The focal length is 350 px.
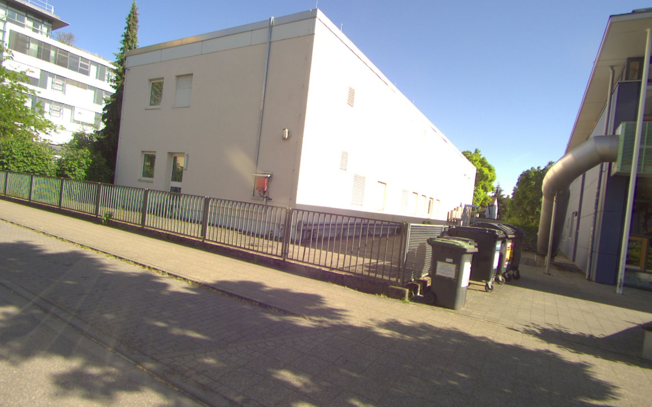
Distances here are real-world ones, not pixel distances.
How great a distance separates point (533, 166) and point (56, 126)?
53720 mm

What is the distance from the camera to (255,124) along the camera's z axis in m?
14.5

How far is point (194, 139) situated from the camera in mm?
16469

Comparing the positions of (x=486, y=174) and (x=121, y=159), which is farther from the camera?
(x=486, y=174)

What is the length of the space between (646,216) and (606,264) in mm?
2019

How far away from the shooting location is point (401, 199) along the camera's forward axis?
2300cm

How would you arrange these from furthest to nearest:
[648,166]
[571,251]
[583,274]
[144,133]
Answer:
1. [571,251]
2. [144,133]
3. [583,274]
4. [648,166]

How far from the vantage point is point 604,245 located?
1087 cm

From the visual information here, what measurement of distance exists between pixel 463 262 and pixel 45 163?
19.4m

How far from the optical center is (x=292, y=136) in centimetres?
1351

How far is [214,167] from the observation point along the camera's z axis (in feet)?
51.3

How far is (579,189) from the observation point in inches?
778

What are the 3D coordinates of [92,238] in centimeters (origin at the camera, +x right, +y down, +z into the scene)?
(-551, 80, 835)

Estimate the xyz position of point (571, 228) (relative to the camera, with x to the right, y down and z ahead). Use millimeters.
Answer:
(14989, 1467, 21744)

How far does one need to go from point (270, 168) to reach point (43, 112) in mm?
38116

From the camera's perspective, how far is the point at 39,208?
13136 millimetres

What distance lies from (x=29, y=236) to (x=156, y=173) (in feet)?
33.6

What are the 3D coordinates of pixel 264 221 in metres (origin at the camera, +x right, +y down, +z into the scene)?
(-2.46, 0.67, 14.03)

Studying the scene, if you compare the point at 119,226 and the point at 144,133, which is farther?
the point at 144,133

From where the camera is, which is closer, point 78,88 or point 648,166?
point 648,166

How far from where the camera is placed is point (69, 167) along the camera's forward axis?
18032mm

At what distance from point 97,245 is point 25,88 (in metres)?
43.8

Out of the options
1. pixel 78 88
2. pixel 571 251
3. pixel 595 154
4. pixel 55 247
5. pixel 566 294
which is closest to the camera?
pixel 55 247
